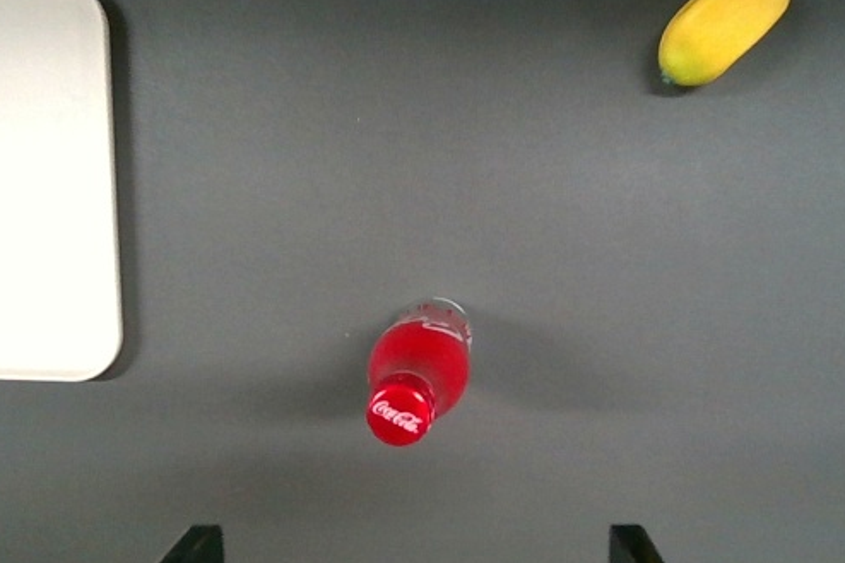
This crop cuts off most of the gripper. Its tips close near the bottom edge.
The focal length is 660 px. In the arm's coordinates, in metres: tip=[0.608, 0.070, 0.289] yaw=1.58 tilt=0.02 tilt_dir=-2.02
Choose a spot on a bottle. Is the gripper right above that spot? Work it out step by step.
Bottle: at (418, 365)
Spot straight below the gripper: (435, 405)
Error right in the image ≈ -0.008 m
Error up in the image ≈ 0.012 m
Image right, in the arm's axes = (cos(yaw), sin(yaw)) = (cos(1.58), sin(1.58)) = (-0.009, 1.000)
Image up, in the arm's axes = (-sin(yaw), cos(yaw)) = (-1.000, -0.009)
Move = error right × image right + error up × image up = -0.008 × (-0.009, 1.000) + 0.012 × (-1.000, -0.009) = (-0.012, -0.008) m
New position = tip + move = (0.608, 0.070) + (-0.012, -0.008) = (0.596, 0.062) m
Distance to move = √((-0.012)² + (-0.008)²) = 0.014 m
Lined up (within 0.02 m)? 0.014 < 0.02, so yes
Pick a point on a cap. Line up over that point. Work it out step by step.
Cap: at (402, 402)
Spot straight below the gripper: (435, 405)
Error right in the image ≈ -0.012 m
Error up in the image ≈ 0.003 m
Image right, in the arm's axes = (cos(yaw), sin(yaw)) = (cos(1.58), sin(1.58)) = (-0.009, 1.000)
Image up, in the arm's axes = (-sin(yaw), cos(yaw)) = (-1.000, -0.009)
Move = error right × image right + error up × image up = -0.012 × (-0.009, 1.000) + 0.003 × (-1.000, -0.009) = (-0.003, -0.012) m
New position = tip + move = (0.608, 0.070) + (-0.003, -0.012) = (0.605, 0.058) m
Distance to move = √((-0.003)² + (-0.012)²) = 0.012 m
Lined up before moving (within 0.02 m)? 0.012 < 0.02, so yes
